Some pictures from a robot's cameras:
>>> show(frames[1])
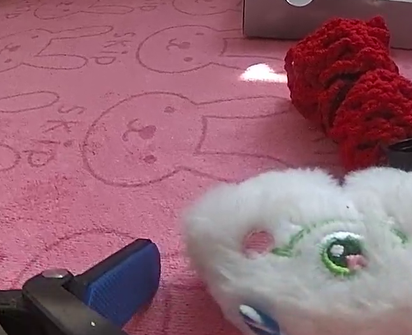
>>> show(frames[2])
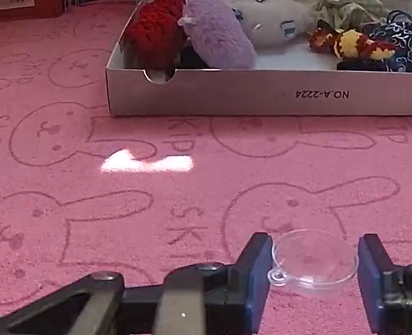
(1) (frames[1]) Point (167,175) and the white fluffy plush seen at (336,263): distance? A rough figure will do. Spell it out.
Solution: Eleven centimetres
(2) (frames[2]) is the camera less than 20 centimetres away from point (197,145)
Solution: No
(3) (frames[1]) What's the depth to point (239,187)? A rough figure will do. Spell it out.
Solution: Thirteen centimetres
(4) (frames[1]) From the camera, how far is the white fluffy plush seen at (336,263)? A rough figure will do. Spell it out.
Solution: Eleven centimetres
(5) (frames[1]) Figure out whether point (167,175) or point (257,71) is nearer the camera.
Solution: Point (167,175)
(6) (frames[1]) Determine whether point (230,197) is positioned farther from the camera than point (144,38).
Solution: No
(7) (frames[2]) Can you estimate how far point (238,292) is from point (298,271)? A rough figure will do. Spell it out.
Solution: Twelve centimetres
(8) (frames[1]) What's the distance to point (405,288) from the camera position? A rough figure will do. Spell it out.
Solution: Ten centimetres
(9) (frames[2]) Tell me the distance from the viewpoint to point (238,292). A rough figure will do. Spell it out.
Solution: Ten centimetres
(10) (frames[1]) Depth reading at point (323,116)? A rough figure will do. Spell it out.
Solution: Twenty-one centimetres
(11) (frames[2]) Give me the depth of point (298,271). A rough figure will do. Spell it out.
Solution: Twenty-two centimetres
